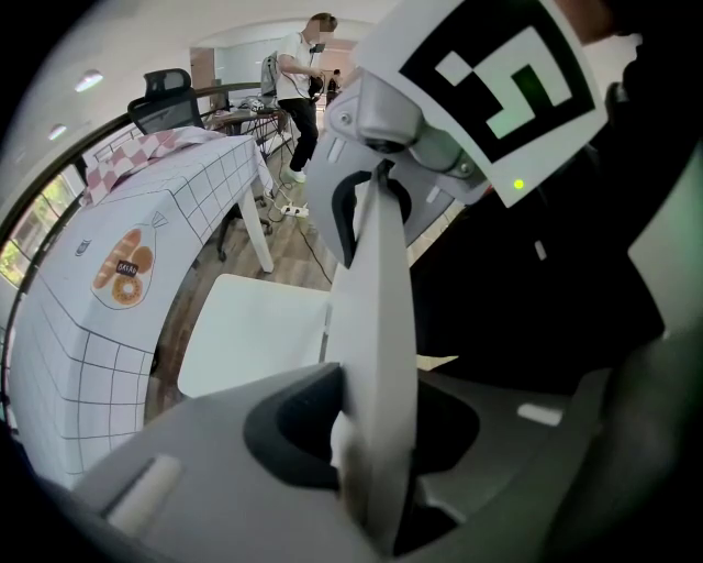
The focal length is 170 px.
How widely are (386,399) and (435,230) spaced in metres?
1.793

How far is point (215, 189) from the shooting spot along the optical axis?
34.0cm

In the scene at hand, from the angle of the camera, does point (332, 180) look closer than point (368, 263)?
Yes

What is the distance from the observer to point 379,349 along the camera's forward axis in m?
0.073

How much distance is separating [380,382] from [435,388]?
0.089ft

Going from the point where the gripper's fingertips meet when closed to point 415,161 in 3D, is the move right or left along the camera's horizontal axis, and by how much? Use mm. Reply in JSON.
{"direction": "right", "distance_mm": 25}

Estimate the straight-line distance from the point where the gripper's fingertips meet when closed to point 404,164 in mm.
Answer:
125

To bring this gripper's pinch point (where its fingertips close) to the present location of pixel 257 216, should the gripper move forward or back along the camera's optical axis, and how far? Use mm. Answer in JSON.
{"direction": "forward", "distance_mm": 558}

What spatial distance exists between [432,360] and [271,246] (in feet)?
4.215

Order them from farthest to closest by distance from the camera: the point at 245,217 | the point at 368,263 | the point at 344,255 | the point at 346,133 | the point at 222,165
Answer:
the point at 245,217, the point at 222,165, the point at 344,255, the point at 368,263, the point at 346,133

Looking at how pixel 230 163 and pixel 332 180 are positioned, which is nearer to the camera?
pixel 332 180

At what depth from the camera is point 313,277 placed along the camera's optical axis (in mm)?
1032

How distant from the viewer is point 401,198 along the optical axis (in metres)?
0.113

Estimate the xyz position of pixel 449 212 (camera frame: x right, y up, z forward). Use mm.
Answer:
(1172, 859, 1814)

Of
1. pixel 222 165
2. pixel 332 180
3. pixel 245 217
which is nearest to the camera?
pixel 332 180

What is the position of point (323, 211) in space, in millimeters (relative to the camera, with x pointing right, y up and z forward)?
(-23, 50, 112)

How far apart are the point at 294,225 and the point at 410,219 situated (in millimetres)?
1288

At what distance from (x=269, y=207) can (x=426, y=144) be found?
5.163 ft

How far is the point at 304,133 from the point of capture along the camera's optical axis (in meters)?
1.174

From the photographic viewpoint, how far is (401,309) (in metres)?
0.088

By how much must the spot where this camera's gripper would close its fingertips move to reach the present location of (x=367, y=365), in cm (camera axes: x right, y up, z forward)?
(-0.2, 1.1, -3.2)

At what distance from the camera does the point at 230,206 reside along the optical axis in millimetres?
424

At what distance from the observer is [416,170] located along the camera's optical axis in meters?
0.082

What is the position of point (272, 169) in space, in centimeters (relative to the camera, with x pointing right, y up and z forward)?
(-98.2, 133.4, 163.5)

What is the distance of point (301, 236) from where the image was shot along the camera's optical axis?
117.9cm

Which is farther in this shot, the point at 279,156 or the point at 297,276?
the point at 279,156

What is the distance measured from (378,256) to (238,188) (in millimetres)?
601
